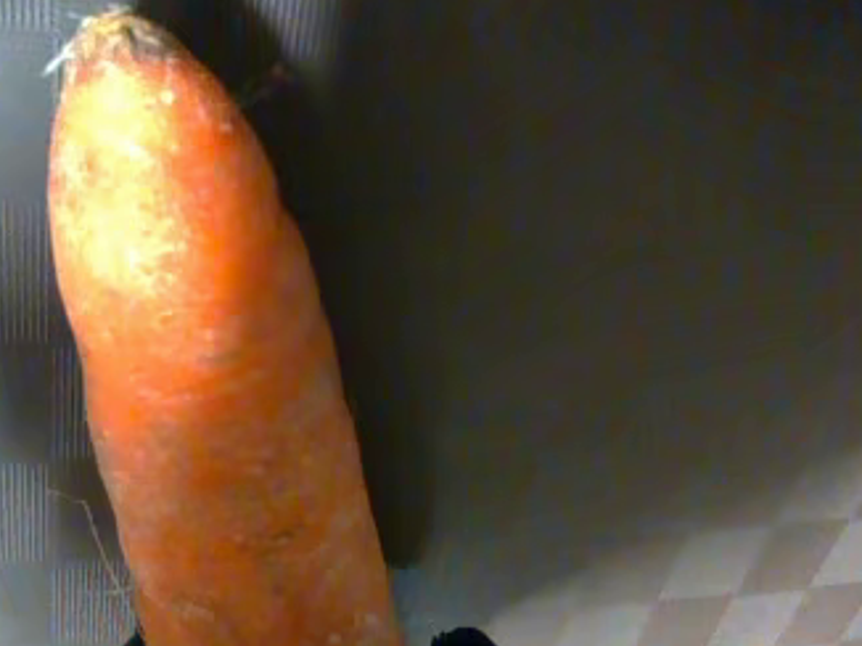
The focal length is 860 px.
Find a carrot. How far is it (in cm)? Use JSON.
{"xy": [220, 422], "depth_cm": 6.3}
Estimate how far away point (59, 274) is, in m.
0.063
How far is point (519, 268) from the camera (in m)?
0.079
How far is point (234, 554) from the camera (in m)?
0.067
